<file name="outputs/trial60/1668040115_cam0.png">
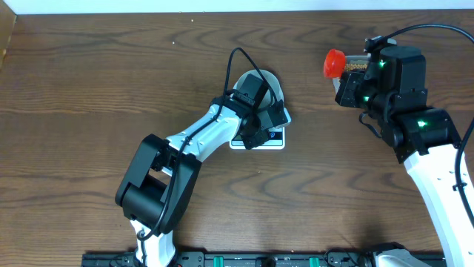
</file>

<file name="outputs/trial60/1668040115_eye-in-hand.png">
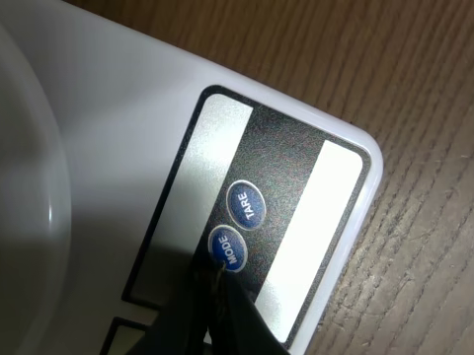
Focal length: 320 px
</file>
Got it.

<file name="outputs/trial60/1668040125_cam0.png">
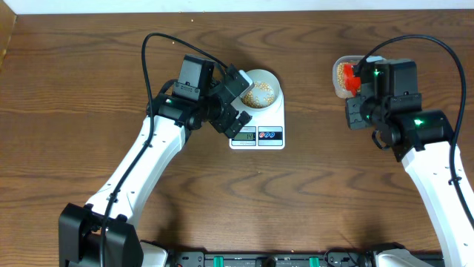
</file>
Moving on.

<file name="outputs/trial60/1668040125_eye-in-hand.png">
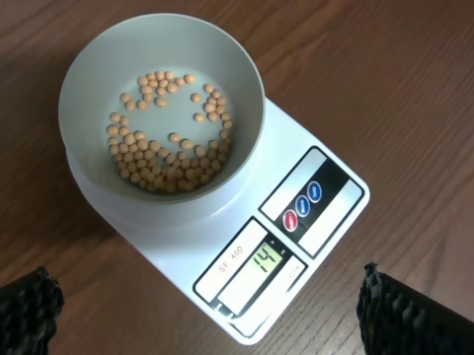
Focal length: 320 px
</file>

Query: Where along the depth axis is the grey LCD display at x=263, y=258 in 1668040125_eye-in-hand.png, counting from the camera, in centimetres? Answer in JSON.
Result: {"answer_cm": 23.4}
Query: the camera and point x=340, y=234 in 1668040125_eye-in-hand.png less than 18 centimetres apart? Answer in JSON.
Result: {"answer": false}
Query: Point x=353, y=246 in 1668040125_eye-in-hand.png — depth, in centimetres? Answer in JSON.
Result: {"answer_cm": 26.1}
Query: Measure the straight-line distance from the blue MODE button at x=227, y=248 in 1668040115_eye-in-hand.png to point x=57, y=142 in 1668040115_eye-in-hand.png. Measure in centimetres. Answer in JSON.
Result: {"answer_cm": 5.6}
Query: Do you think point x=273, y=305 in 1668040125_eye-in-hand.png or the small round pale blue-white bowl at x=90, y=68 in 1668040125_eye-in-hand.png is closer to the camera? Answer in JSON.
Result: {"answer": "small round pale blue-white bowl at x=90, y=68 in 1668040125_eye-in-hand.png"}
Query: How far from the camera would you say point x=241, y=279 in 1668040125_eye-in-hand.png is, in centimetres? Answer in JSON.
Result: {"answer_cm": 22.9}
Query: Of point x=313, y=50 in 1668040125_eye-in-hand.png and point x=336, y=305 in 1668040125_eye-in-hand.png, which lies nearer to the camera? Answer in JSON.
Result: {"answer": "point x=336, y=305 in 1668040125_eye-in-hand.png"}
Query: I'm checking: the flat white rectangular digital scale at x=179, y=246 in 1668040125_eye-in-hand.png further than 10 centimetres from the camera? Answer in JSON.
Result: {"answer": true}
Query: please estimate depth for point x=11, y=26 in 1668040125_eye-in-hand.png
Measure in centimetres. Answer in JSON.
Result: {"answer_cm": 27.4}
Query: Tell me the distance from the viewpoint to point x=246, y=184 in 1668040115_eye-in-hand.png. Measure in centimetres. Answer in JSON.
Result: {"answer_cm": 9.5}
